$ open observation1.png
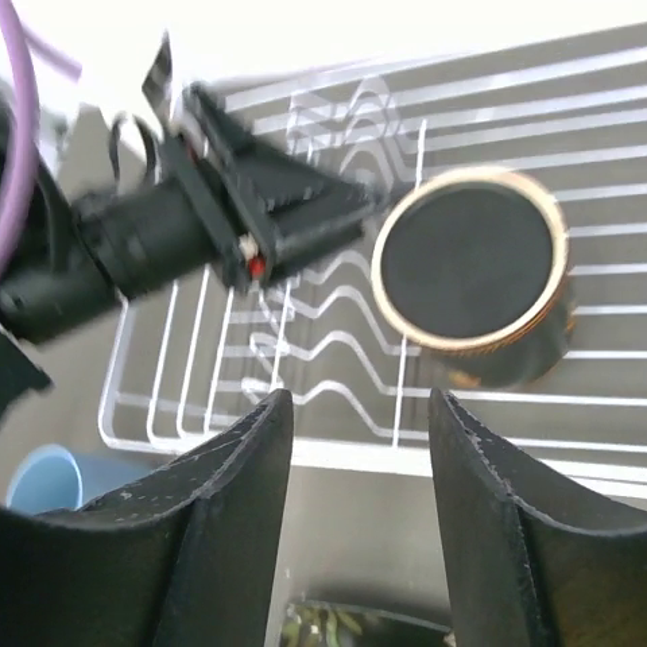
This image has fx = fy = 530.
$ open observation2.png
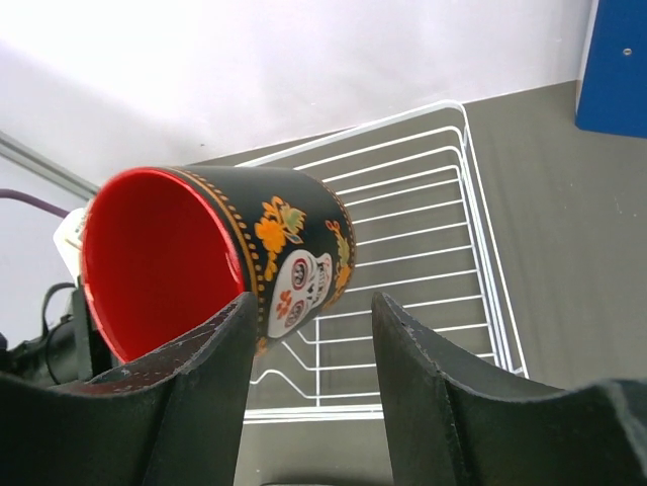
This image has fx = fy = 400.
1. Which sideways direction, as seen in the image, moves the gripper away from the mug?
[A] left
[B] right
[B] right
